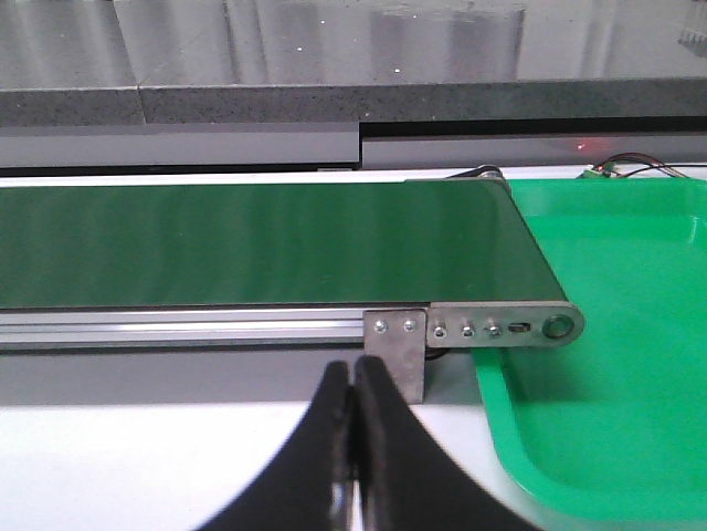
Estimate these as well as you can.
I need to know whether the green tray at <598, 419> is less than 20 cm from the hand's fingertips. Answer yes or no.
no
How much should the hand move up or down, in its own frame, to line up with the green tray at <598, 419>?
12.3 cm down
